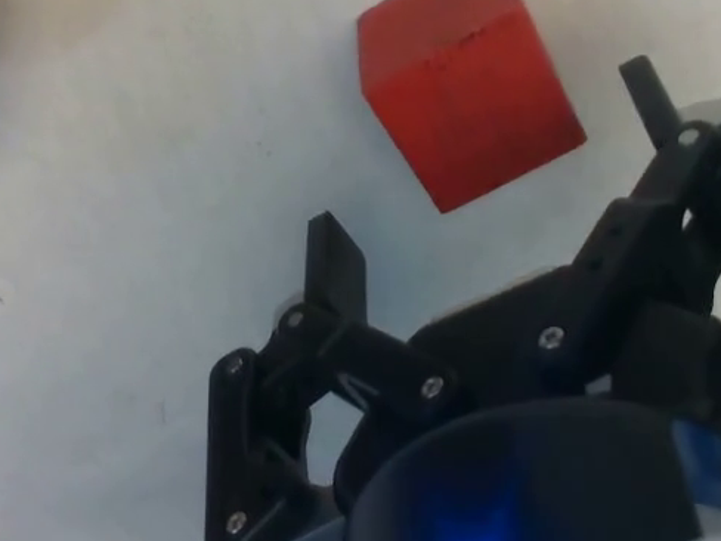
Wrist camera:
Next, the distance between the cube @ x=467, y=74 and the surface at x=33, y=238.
Just about 180 mm.
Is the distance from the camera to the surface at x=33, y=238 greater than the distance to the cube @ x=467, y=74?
yes
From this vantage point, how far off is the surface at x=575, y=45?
It's about 293 mm away.
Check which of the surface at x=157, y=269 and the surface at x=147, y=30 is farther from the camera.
The surface at x=157, y=269 is further.
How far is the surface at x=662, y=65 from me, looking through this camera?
Maybe 299 mm.
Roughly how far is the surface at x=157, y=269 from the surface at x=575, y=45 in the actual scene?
Roughly 173 mm in a straight line.
